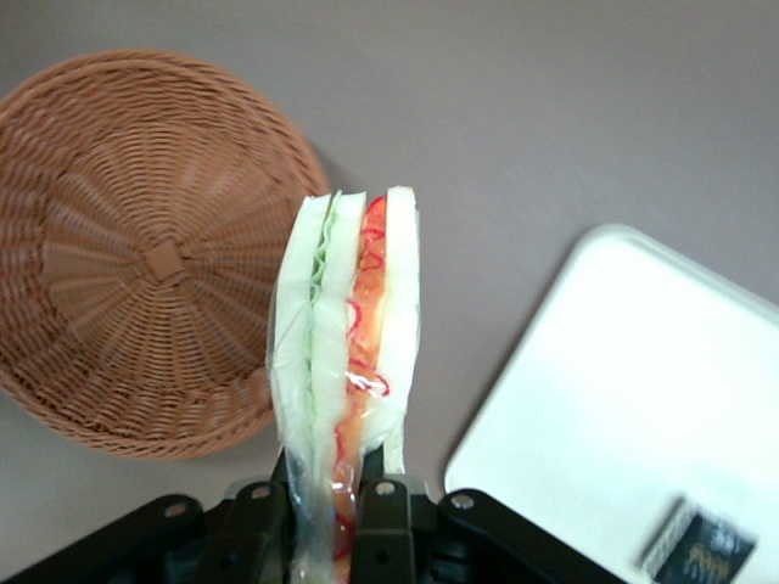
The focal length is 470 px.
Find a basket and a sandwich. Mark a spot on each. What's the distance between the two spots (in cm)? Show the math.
Basket: at (134, 256), depth ≈ 38.0 cm
Sandwich: at (345, 364), depth ≈ 13.1 cm
Gap across the image ≈ 20.3 cm
Depth gap = 38.0 - 13.1 = 24.9 cm
Distance = √(gap across the image² + depth gap²) = √(20.3² + 24.9²) = 32.1 cm
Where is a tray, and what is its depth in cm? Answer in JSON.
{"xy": [633, 389], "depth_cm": 37.9}
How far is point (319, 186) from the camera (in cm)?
32.1
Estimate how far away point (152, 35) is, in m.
0.371
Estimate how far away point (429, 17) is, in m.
0.358
